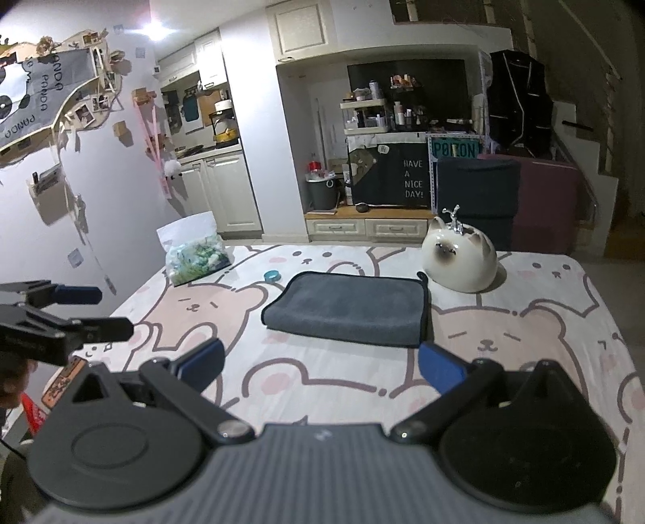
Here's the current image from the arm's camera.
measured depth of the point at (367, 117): 2008 mm
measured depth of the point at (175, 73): 2097 mm
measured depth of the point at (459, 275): 543 mm
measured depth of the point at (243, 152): 2322 mm
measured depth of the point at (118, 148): 921 mm
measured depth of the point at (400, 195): 2197 mm
